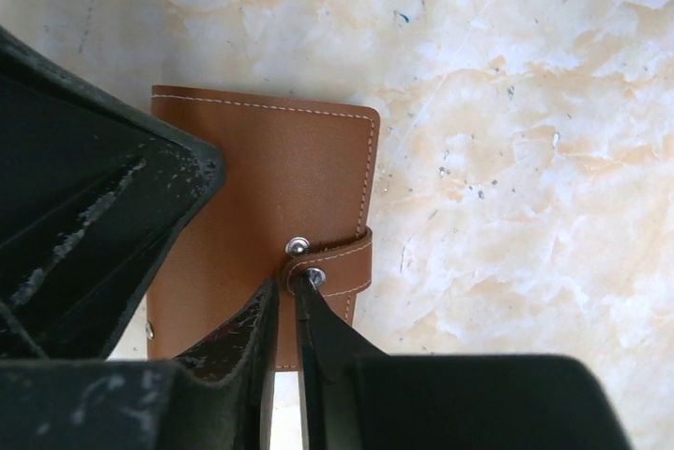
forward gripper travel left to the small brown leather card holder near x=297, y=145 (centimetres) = 3.2
